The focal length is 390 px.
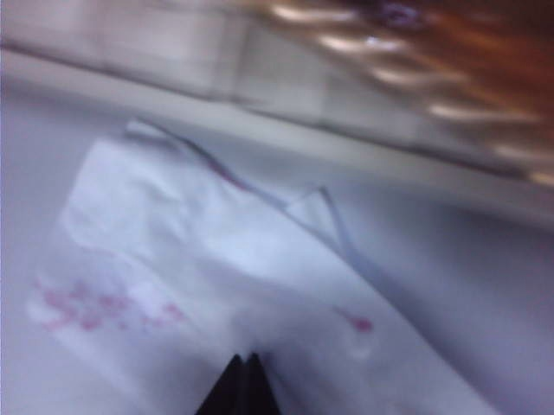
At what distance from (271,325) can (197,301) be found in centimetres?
2.2

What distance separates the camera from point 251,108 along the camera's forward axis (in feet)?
0.38

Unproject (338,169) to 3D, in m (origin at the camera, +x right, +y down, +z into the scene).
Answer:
(0.016, -0.010, 0.110)

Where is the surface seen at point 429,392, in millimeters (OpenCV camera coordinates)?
(37, 47, 99)

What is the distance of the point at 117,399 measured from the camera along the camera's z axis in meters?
0.11

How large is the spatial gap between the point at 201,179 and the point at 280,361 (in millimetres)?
56

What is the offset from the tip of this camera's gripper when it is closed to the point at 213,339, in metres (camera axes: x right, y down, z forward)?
(-0.010, 0.000, 0.015)

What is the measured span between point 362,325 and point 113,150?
88 mm

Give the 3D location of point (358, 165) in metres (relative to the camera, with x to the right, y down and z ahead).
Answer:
(0.021, -0.011, 0.109)

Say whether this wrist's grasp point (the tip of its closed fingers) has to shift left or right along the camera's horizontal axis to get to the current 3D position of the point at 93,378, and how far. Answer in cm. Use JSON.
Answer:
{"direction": "left", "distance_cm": 4.6}

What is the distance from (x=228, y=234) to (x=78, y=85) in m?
0.07

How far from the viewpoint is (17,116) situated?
12.8 centimetres

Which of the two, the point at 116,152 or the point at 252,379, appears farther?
the point at 116,152

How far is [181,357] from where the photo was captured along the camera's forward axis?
11.2 centimetres

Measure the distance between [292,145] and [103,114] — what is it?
2.36 inches

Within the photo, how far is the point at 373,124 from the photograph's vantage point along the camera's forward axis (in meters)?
0.11

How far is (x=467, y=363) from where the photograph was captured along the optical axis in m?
0.10

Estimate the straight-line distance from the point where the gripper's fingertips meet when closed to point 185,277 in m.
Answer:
0.03

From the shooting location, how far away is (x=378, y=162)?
0.11 meters

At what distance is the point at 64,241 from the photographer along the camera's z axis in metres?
0.12

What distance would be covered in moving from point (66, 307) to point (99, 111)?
0.06 meters

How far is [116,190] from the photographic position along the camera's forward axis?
11.8 centimetres
